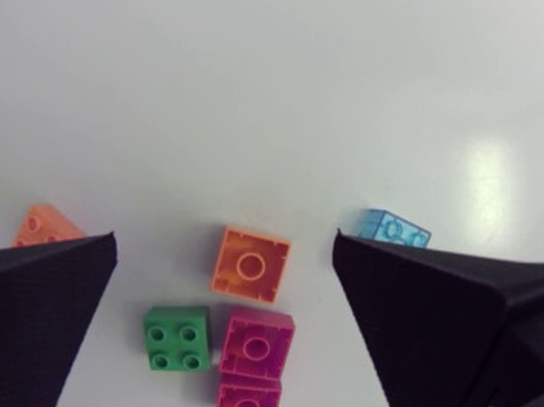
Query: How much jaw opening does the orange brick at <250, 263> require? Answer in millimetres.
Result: About 33 mm across.
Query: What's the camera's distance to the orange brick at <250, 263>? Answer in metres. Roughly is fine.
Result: Close to 0.16 m.
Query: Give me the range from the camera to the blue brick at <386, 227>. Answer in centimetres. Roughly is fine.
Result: Roughly 15 cm from the viewpoint.
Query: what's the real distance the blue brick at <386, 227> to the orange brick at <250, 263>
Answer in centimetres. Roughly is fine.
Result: About 7 cm apart.
